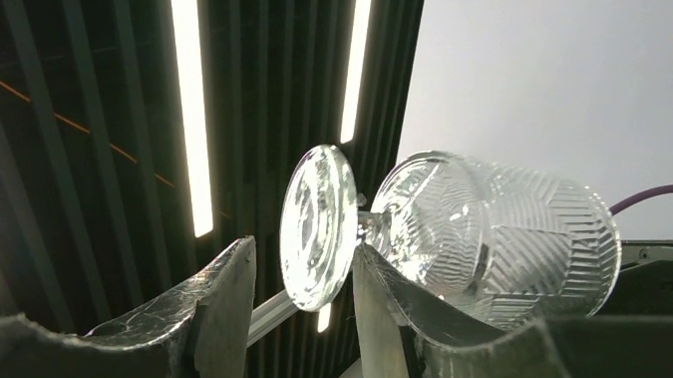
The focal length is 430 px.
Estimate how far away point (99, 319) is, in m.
1.95
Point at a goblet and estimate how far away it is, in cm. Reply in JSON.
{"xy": [493, 231], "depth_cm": 14.4}
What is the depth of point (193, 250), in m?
2.19
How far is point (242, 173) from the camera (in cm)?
222.9
